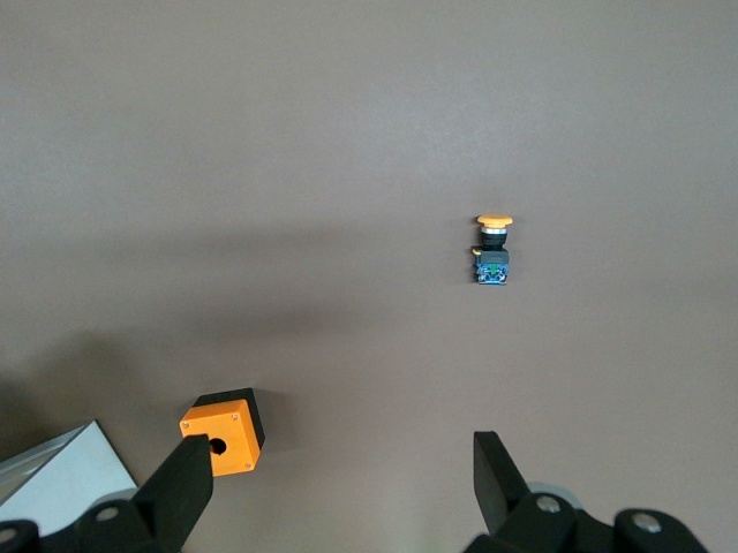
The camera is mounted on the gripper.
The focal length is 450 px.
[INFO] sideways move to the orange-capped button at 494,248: right: 0.152 m
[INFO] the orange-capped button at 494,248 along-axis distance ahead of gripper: 0.347 m
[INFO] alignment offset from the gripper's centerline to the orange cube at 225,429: left: 0.154 m, down: 0.153 m
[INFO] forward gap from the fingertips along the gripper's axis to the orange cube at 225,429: 0.333 m
